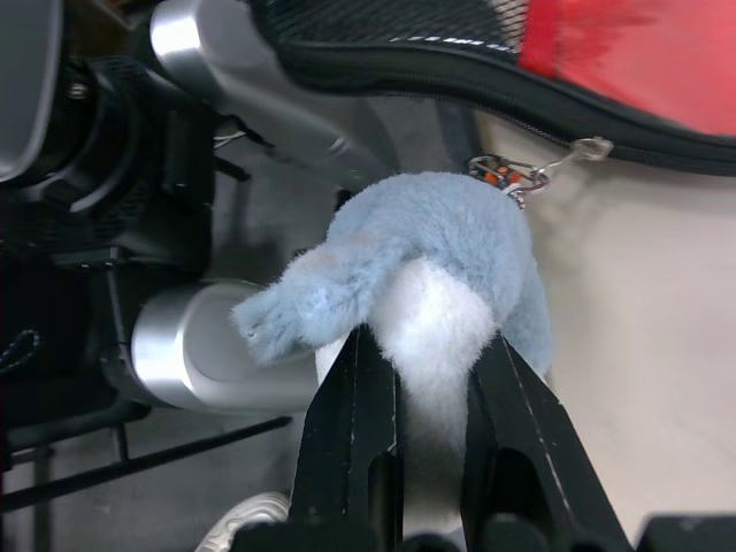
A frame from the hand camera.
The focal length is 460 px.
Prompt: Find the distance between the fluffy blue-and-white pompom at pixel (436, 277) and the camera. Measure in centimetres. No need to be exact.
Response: 7

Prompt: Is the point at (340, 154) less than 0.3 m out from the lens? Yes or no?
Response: No.

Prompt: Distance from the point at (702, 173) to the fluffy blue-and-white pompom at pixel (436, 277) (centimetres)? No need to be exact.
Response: 14

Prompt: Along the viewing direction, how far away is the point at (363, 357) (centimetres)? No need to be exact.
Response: 7

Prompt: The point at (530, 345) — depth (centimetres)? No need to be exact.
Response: 9

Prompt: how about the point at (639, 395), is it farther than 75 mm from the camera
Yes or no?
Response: Yes.

